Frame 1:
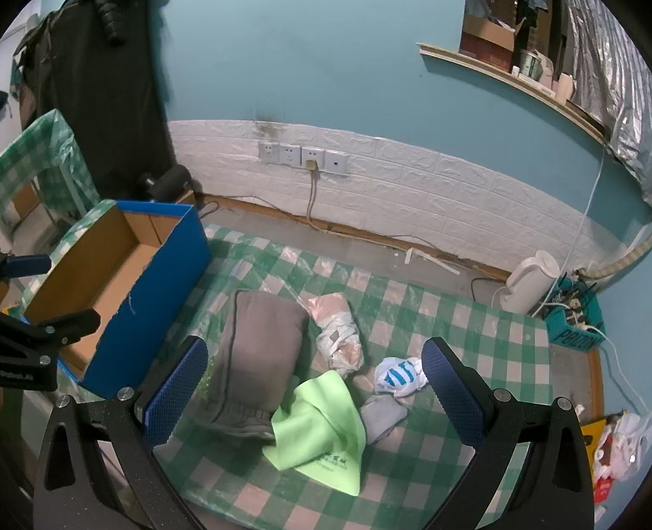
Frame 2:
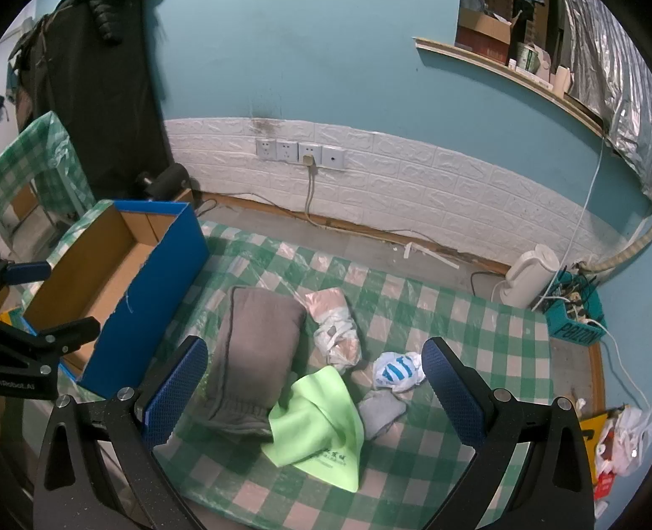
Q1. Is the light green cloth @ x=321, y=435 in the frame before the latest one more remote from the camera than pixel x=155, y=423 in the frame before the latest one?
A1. Yep.

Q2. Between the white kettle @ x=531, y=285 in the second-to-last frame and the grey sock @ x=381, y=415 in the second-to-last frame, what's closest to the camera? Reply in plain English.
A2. Looks like the grey sock.

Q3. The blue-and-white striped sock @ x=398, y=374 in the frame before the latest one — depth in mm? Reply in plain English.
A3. The blue-and-white striped sock @ x=398, y=374 in the frame before the latest one sits about 280 mm away.

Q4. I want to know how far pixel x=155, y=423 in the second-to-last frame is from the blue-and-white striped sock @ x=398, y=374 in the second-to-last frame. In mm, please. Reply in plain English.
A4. Roughly 276 mm.

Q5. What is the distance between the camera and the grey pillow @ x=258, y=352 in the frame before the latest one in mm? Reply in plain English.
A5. The grey pillow @ x=258, y=352 in the frame before the latest one sits about 283 mm away.

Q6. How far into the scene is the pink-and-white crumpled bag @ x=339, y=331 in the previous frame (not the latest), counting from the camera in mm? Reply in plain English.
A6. 318 mm or so.

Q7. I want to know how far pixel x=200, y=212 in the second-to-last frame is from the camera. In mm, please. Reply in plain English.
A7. It's roughly 1100 mm from the lens.

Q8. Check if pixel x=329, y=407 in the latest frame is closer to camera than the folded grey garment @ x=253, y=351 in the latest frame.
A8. Yep.

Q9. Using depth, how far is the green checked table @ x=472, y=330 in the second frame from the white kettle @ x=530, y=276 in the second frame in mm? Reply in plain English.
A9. Estimated: 567 mm.

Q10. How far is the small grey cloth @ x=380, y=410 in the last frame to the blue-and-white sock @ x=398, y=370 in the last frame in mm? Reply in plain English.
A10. About 52 mm.

